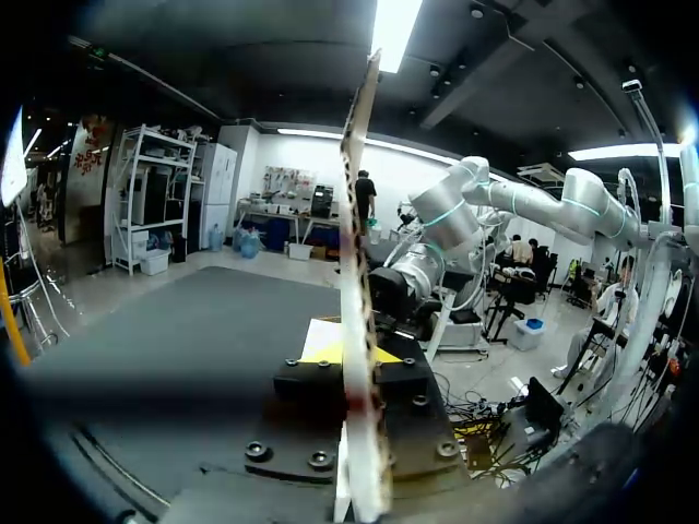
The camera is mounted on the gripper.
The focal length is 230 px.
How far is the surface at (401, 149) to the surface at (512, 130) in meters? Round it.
Approximately 2.6 m.
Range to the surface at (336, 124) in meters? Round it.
Approximately 4.3 m.
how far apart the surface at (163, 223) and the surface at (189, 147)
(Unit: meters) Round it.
Approximately 1.3 m.
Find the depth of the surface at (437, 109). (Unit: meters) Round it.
Approximately 3.1 m.
